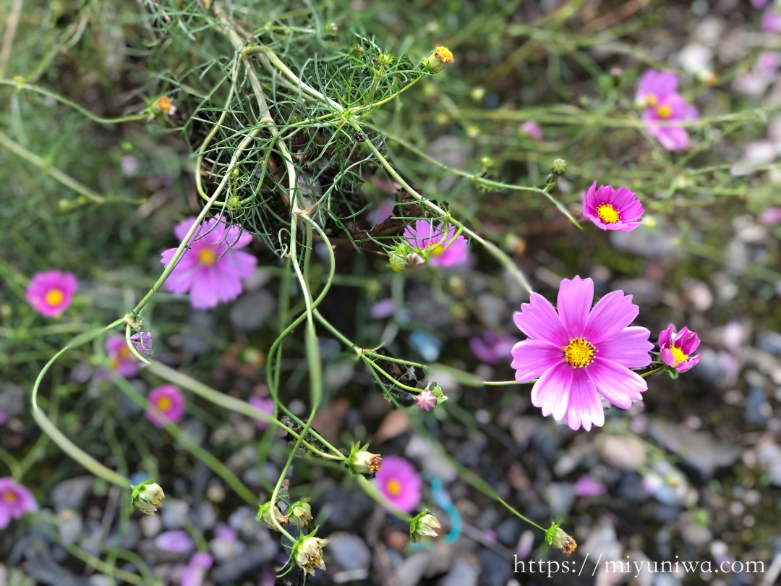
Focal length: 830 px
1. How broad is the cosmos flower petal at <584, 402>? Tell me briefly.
Looks like 1.4cm.
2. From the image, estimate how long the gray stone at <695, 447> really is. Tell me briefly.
Probably 5.5cm.
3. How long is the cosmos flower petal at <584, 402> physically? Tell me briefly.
close to 2.6cm
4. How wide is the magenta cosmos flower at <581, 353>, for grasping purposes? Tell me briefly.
Roughly 6.2cm.
